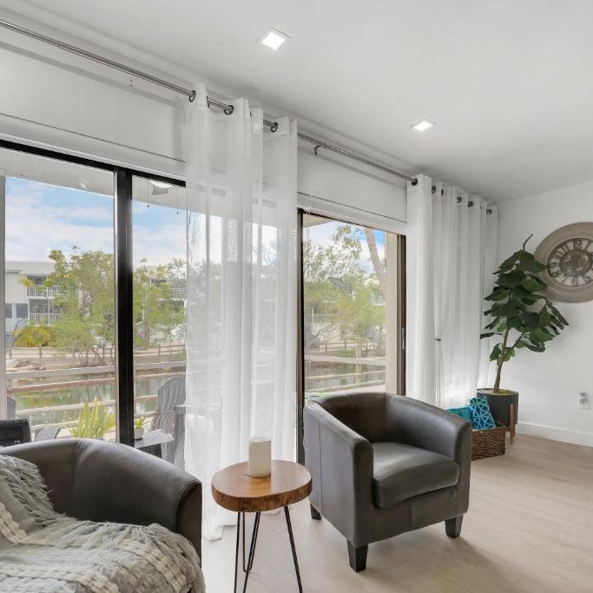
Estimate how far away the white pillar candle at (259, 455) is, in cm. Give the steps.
Endpoints: (259, 436), (259, 478)
Actual size ~ 17.8 cm
Size in the image = 478 - 436 = 42 px
Focal length ~ 430 px
Distance from the camera = focal length * actual size / size in the image = 430 * 17.8 / 42 = 182.2 cm
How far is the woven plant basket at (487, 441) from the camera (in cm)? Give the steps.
Endpoints: (472, 443), (506, 443)
Actual size ~ 29.9 cm
Size in the image = 506 - 472 = 34 px
Distance from the camera = focal length * actual size / size in the image = 430 * 29.9 / 34 = 378.1 cm
